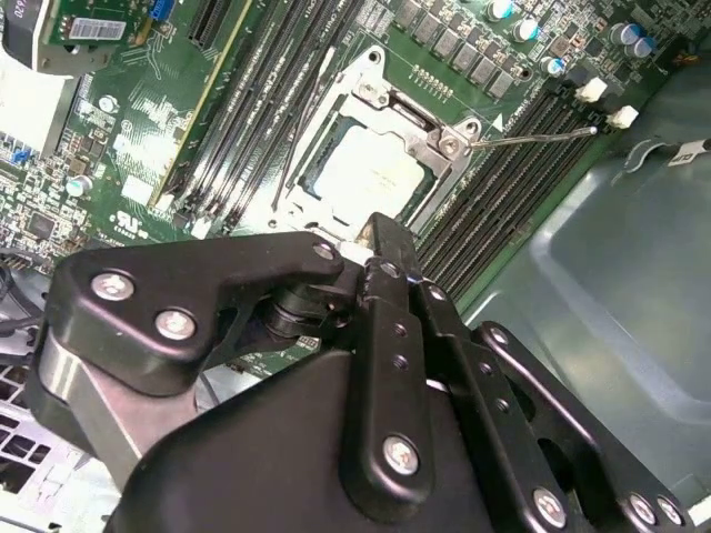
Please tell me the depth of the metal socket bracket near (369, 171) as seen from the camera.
about 214 mm
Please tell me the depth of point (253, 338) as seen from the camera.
about 104 mm
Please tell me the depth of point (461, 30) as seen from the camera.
about 193 mm
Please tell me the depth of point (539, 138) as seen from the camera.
about 211 mm
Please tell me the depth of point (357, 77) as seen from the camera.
about 201 mm
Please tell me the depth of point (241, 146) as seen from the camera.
about 212 mm
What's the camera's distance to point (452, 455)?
about 76 mm
